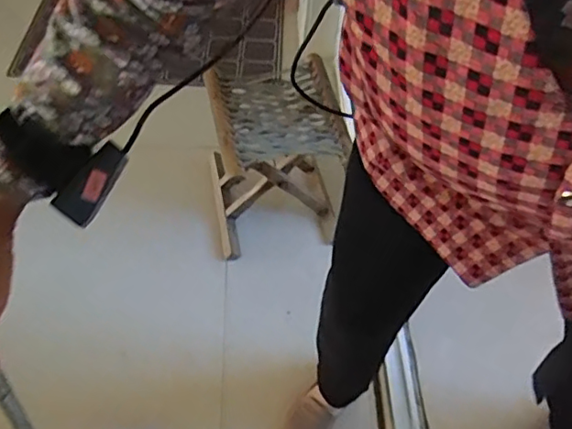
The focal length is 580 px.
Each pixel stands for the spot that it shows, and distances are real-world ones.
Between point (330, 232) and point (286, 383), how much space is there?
15.04 inches

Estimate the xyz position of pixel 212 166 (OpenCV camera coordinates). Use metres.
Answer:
(-0.194, -0.126, 1.520)

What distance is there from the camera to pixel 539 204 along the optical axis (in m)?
0.311

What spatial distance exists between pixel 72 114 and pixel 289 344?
881 mm

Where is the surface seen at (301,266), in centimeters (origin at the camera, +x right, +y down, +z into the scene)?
(3.5, 11.9, 133.3)

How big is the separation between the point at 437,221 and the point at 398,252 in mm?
166

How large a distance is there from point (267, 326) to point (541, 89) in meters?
1.057

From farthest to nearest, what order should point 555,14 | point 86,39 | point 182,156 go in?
point 182,156, point 86,39, point 555,14

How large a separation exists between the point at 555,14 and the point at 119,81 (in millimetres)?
290

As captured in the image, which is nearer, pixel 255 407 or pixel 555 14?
pixel 555 14

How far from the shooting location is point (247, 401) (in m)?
1.145

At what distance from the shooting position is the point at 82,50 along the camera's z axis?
0.411 m

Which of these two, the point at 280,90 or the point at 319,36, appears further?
the point at 319,36

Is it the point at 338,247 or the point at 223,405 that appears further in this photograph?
the point at 223,405

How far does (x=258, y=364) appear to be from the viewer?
3.908ft

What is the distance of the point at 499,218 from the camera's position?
18.62 inches

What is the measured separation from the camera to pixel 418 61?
26.3 centimetres

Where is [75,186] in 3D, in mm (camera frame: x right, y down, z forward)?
(-164, -22, 452)

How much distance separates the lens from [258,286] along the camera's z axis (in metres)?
1.294

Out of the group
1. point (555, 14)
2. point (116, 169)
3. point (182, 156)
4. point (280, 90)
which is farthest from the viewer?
point (182, 156)

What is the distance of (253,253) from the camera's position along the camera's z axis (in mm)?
1341

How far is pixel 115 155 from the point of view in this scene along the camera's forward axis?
1.541ft

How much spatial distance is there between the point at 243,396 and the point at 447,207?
0.759 meters
